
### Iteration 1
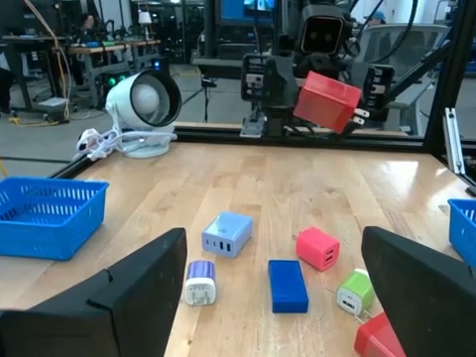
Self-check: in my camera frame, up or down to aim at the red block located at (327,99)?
up


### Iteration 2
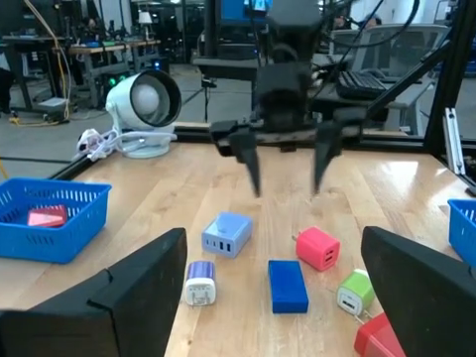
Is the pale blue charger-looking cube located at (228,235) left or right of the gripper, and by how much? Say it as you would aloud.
left three centimetres

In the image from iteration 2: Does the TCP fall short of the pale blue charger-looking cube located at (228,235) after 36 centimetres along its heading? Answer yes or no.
no

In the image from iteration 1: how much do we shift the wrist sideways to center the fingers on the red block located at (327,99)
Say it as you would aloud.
right seven centimetres

